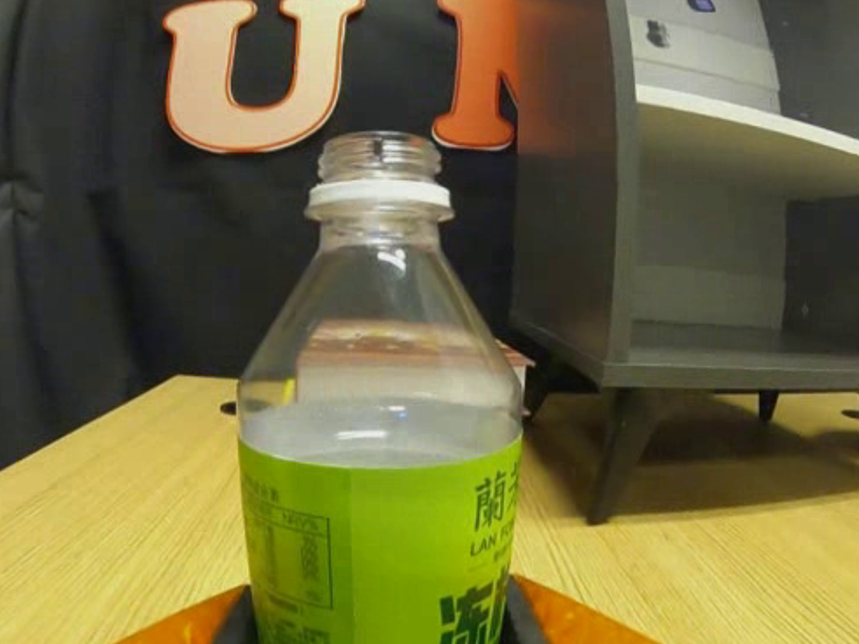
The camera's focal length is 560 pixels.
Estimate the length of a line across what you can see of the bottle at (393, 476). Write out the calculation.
Actual size ≈ 5.4 cm
Endpoints: (242, 476), (518, 476)
Size in the image = 518 − 242 = 276 px
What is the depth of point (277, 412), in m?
0.104
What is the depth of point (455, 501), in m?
0.097
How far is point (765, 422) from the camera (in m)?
0.575
